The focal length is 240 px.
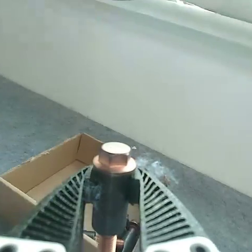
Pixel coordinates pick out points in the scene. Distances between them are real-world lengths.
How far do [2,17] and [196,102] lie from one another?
495 mm

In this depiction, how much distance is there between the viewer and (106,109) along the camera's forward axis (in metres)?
0.516

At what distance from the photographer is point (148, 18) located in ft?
1.382

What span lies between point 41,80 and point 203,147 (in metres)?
0.399

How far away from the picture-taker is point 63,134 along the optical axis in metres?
0.450

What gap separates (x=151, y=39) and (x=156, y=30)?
0.016m

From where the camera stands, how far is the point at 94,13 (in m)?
0.463

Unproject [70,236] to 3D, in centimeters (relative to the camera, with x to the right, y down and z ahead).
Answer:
(-1.9, 3.7, 7.9)

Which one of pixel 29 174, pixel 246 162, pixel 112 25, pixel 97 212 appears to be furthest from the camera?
pixel 112 25

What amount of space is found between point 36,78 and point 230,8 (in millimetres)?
439

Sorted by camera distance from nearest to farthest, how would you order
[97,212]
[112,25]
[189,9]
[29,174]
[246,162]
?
[97,212], [29,174], [189,9], [246,162], [112,25]

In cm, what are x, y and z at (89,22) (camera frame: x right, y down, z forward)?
(-7.4, -20.6, 47.4)

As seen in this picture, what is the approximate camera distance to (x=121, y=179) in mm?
106

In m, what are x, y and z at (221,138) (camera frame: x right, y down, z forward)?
(0.173, 0.023, 0.428)

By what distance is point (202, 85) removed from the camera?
0.416 m

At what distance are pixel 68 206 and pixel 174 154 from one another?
15.88 inches

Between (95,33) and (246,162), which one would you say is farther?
(95,33)

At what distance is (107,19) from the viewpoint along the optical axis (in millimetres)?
456

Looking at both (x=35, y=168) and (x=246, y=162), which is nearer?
(x=35, y=168)

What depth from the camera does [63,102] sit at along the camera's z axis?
1.840 ft

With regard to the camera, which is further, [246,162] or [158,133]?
[158,133]

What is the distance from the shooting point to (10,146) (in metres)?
0.376

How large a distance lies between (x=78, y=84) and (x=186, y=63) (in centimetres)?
23.9
